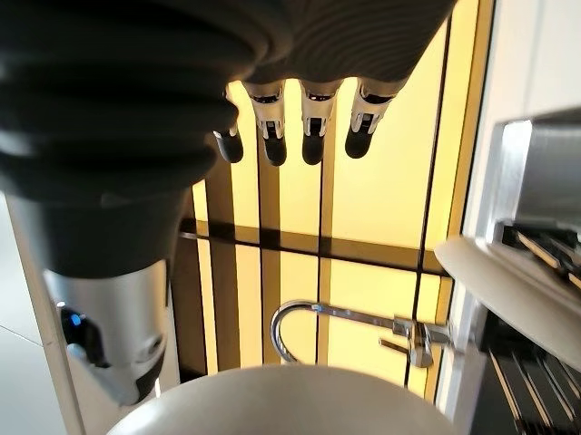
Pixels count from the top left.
[request] Depth estimate for the point at (388, 149), please.
A: 67.6 cm B: 35.6 cm
[reply] A
[request] Please report how much more distance separates the camera from the point at (402, 208) than from the point at (237, 72).
A: 64.8 cm B: 97.8 cm
[reply] A
[request] Please give distance of the point at (327, 243) from the point at (388, 149).
A: 17.4 cm B: 29.0 cm C: 48.3 cm
[reply] B
